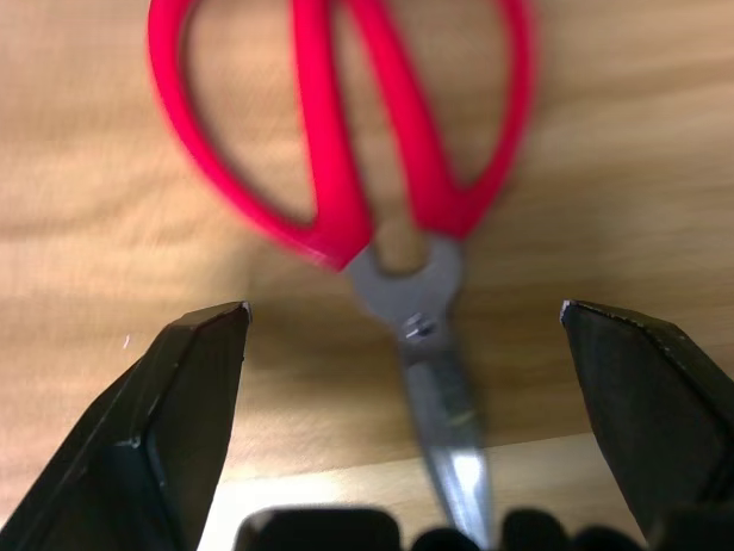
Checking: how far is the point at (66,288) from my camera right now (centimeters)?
11.1 centimeters
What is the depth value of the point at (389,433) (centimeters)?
10.6 centimeters
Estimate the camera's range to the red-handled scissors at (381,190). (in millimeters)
112 millimeters
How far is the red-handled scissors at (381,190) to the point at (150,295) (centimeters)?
6.0 centimeters
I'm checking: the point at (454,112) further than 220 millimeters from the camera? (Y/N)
N
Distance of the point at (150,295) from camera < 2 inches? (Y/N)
N
